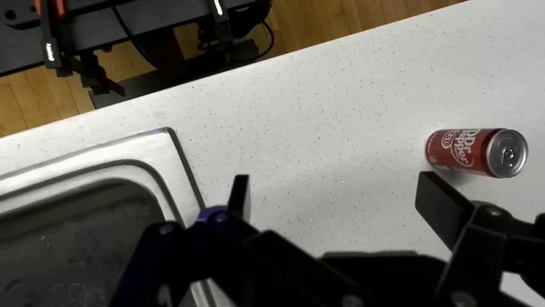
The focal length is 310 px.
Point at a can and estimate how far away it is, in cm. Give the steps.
Pixel: (462, 152)
Edges: (476, 128), (476, 174)
Span in pixels = 174 - 128 = 46 px
Real span ≈ 5.6 cm
Distance = focal length × real span / span in pixels = 310 × 5.6 / 46 = 37.7 cm
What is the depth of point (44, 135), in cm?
35.1
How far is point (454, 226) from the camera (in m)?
0.13
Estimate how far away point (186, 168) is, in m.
0.38
